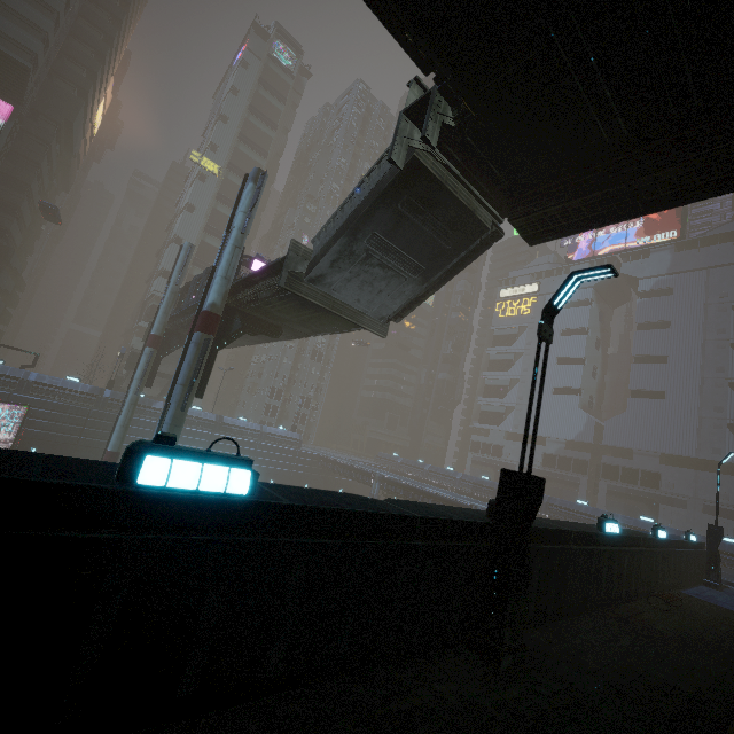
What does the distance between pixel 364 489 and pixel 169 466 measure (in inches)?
2281

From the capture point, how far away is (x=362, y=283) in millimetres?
14625

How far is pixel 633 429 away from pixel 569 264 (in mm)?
35651

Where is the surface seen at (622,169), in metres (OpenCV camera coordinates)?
(6.35, -4.92, 9.13)

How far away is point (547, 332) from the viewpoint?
7105mm

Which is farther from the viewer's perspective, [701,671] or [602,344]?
[602,344]

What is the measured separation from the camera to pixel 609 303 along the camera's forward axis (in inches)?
3029

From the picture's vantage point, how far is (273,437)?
49.3m

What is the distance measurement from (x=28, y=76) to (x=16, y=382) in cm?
3409

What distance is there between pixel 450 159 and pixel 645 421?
6487 centimetres

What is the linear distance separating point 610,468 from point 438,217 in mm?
64713

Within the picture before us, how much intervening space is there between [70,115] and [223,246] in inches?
1911

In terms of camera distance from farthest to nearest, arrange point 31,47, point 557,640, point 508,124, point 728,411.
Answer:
point 728,411
point 31,47
point 508,124
point 557,640

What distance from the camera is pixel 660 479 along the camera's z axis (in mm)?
55375

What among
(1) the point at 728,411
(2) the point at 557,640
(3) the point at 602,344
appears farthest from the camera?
(3) the point at 602,344

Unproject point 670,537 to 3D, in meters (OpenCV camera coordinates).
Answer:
(14.17, 7.95, 17.14)

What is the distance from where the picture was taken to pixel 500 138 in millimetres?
9336

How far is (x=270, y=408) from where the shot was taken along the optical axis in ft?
208

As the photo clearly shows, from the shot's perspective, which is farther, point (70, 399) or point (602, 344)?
point (602, 344)

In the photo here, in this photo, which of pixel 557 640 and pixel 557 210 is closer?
pixel 557 640

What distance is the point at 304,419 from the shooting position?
6762cm

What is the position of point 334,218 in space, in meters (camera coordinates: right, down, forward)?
(-1.22, -5.56, 13.73)

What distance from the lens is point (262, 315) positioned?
19578 millimetres
